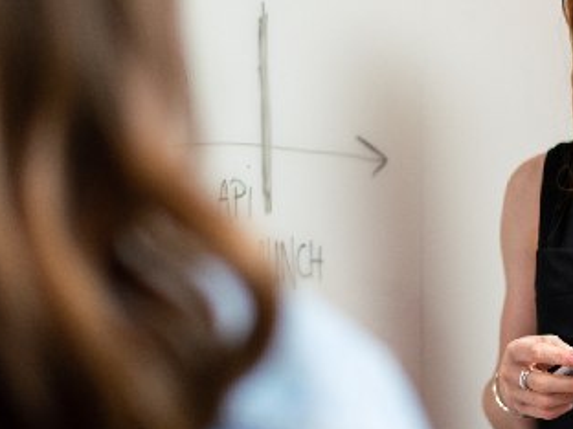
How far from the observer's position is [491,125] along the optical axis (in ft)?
6.81

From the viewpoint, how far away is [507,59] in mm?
2090

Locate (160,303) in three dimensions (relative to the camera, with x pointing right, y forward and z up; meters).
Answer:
(-0.05, 0.57, -0.04)

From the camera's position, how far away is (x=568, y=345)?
1.68 meters

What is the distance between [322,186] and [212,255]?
1242mm

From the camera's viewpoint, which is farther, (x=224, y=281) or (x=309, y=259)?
(x=309, y=259)

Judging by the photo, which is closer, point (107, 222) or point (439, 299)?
point (107, 222)

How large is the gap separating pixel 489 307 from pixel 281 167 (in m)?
0.49

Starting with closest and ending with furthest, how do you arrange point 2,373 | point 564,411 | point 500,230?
point 2,373 < point 564,411 < point 500,230

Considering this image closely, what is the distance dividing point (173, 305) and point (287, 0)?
3.99 ft

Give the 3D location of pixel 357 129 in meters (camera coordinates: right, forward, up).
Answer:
(0.09, 1.86, 0.11)

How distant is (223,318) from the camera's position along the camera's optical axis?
578 millimetres

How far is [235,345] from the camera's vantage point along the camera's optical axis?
566mm

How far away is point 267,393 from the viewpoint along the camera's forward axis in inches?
22.7

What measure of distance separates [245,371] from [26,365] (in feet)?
0.28

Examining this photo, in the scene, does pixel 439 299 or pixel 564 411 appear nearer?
pixel 564 411

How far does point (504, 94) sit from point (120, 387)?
1.61 m

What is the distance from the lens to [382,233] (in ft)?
6.28

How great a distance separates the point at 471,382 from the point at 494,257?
188mm

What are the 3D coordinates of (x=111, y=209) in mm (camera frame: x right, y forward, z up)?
(-70, 563, 2)

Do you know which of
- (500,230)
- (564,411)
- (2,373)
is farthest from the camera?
(500,230)

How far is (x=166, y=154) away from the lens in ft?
1.87

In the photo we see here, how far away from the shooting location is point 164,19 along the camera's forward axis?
595mm
